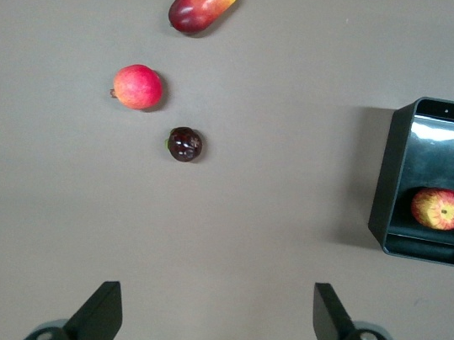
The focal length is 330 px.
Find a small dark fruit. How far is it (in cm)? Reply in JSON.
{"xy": [185, 143], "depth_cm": 55.3}
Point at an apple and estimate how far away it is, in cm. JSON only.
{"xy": [438, 208], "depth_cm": 51.8}
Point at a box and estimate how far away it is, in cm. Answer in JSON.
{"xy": [440, 146], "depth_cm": 57.0}
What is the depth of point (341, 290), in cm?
61.5
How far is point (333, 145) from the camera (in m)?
0.585
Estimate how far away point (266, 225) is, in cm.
61.1
